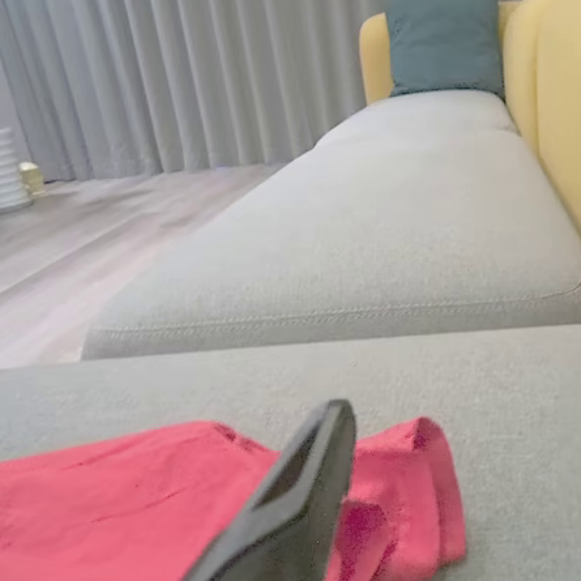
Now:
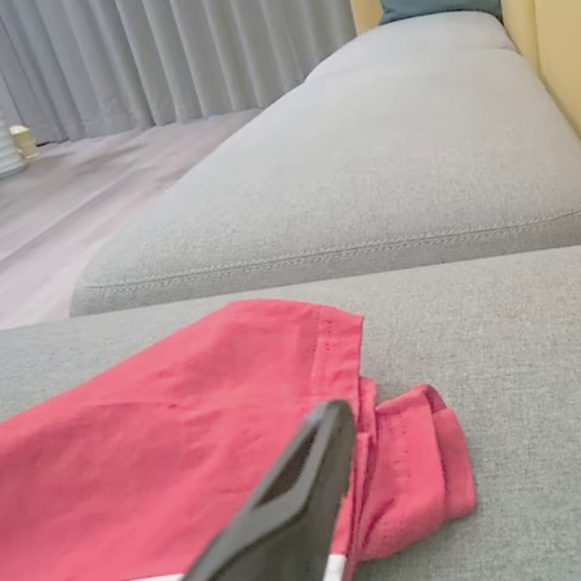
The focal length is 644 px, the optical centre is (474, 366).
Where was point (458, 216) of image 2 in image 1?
[458, 288]
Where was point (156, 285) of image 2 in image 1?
[169, 333]
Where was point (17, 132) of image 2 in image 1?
[27, 169]
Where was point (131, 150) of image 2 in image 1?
[137, 194]
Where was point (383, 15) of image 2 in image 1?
[393, 87]
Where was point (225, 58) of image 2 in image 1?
[237, 114]
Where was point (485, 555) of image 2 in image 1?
out of view
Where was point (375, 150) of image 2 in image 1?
[383, 222]
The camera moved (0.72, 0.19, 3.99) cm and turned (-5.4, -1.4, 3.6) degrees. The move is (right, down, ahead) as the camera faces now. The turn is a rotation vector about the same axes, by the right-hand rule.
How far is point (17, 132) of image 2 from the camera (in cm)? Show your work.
Same point in image 1: (27, 169)
Lens distortion: too large to triangulate
Depth by eye: about 310.6 cm
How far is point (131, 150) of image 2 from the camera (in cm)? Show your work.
Same point in image 1: (137, 194)
Lens distortion: small
With the camera's turn undone = (137, 194) rotated by (5.4, 1.4, -3.6) degrees = (135, 151)
Parallax in x = 135 - 131 = 4 px, too small to triangulate
Depth by eye: about 302.4 cm
